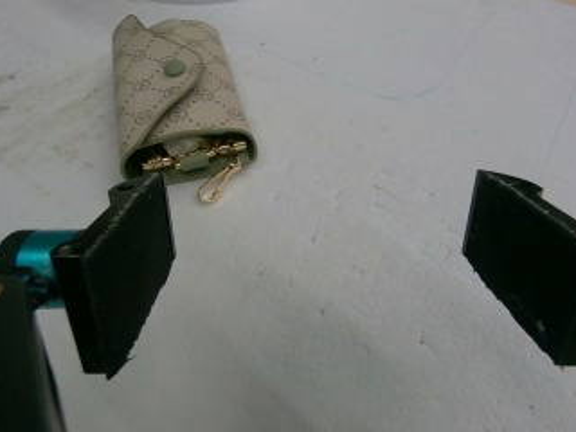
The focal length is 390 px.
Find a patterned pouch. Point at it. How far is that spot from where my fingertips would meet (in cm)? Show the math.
Where the fingertips would meet: pixel (317, 245), depth ≈ 11.2 cm
Patterned pouch: pixel (182, 125), depth ≈ 17.2 cm
Ahead = object depth - fingertip depth = 17.2 - 11.2 = 6.0 cm
Right of the fingertips ≈ -5.5 cm
Down from the fingertips ≈ -4.9 cm
Total distance = √(ahead² + right² + down²) = √(6.0² + (-5.5)² + (-4.9)²) = 9.5 cm
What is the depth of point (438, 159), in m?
0.201
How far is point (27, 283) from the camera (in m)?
0.076
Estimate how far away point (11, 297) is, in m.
0.064
